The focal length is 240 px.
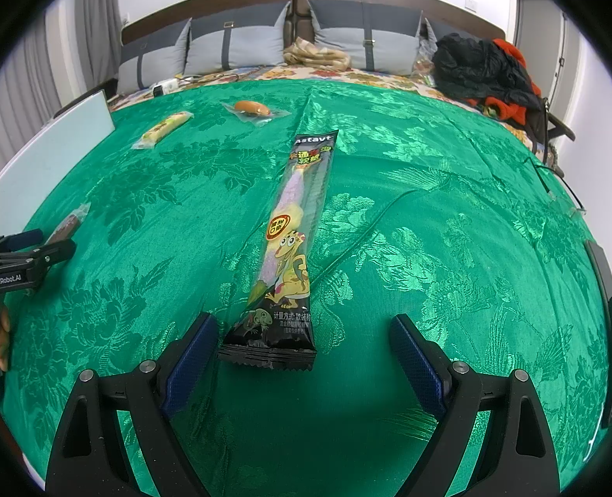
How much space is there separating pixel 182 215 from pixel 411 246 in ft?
0.551

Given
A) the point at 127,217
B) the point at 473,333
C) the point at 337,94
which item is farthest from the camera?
the point at 337,94

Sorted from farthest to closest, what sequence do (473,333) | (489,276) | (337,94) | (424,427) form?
(337,94) > (489,276) > (473,333) > (424,427)

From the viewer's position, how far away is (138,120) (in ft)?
1.147

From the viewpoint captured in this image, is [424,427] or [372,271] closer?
[424,427]

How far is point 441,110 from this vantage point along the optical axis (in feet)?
1.191

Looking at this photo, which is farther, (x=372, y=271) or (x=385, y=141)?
(x=385, y=141)

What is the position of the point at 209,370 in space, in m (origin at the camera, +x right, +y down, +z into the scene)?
(-0.048, 0.061, 0.101)

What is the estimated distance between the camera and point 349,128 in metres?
0.259

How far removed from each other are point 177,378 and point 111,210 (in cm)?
20.0

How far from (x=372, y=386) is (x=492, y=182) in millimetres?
257

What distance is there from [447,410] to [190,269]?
14.7cm

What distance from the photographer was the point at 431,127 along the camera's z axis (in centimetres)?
28.7

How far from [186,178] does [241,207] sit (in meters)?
0.078

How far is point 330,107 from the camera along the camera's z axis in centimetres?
30.8

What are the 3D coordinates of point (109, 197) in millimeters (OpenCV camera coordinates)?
(-209, -55, 190)

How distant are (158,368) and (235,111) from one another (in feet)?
1.122

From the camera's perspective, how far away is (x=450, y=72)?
0.695 m

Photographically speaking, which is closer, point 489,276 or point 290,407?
point 290,407

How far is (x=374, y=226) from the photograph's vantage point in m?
0.158

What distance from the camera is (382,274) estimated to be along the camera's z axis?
0.448ft

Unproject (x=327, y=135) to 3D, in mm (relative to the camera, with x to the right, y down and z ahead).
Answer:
(20, -106, 209)

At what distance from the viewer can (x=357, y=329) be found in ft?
0.383
